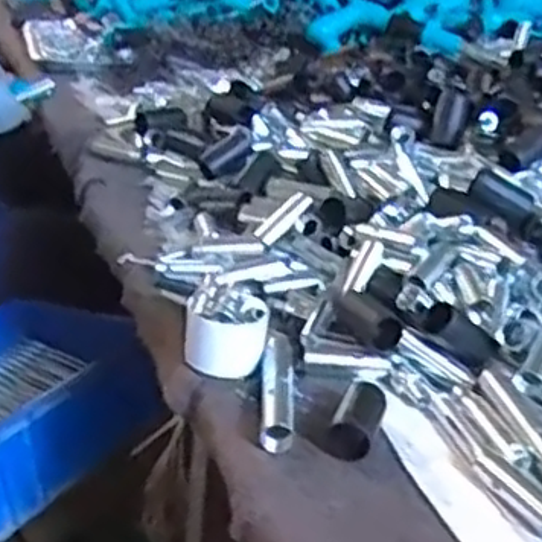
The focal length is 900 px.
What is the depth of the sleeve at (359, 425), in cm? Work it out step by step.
Endpoints: (373, 382), (338, 459)
Actual size: about 6.2 cm
Size in pixels = sqrt((373 - 338)^2 + (459 - 382)^2) = 85 px
Distance = focal length * actual size / size in pixels = 900 * 6.2 / 85 = 65.6 cm
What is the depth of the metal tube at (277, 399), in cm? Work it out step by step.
Endpoints: (279, 331), (276, 454)
Actual size: about 9.5 cm
Size in pixels = sqrt((279 - 276)^2 + (454 - 331)^2) = 123 px
Distance = focal length * actual size / size in pixels = 900 * 9.5 / 123 = 69.5 cm
